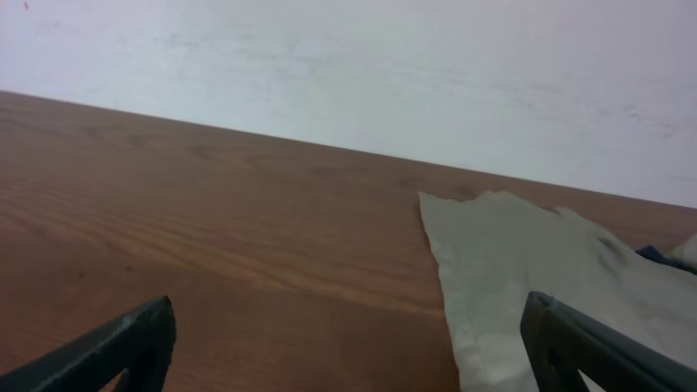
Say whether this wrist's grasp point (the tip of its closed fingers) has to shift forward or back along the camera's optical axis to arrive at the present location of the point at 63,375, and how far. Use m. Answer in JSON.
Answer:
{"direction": "back", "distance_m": 0.035}

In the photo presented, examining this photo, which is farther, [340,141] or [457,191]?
[340,141]

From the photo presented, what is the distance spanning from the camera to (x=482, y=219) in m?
0.418

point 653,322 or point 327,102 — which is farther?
point 327,102

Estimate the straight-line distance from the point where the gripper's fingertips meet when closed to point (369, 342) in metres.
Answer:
0.213

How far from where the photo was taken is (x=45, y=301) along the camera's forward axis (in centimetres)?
28.9

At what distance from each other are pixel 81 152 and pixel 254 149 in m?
0.246

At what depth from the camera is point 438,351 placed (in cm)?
28.8

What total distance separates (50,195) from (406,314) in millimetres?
430

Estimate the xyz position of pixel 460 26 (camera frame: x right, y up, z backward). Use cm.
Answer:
(16.2, 23.7, -49.6)

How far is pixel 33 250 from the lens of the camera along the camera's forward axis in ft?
1.099

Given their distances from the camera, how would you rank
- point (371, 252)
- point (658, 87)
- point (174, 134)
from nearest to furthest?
point (371, 252), point (658, 87), point (174, 134)

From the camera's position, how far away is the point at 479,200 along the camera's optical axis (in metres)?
0.463

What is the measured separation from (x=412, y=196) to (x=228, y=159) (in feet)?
0.922

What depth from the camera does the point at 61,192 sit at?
42.1 centimetres

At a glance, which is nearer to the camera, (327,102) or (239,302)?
(239,302)

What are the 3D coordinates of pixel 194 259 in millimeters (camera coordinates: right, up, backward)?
(-149, -65, -349)

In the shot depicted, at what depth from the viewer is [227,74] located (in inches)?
23.47

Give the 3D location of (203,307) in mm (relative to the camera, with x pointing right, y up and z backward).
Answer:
(-122, -97, -301)

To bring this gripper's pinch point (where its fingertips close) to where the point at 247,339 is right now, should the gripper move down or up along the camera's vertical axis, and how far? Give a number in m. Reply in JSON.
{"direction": "down", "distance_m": 0.080}

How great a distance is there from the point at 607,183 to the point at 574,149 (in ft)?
0.266

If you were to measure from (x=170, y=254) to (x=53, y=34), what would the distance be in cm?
56.5

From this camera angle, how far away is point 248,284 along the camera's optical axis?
0.328 metres

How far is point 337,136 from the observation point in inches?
23.98

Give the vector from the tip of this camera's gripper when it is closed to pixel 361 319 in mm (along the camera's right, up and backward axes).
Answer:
(14, -74, -212)

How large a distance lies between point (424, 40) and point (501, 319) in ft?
1.305

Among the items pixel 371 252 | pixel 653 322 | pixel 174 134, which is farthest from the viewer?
pixel 174 134
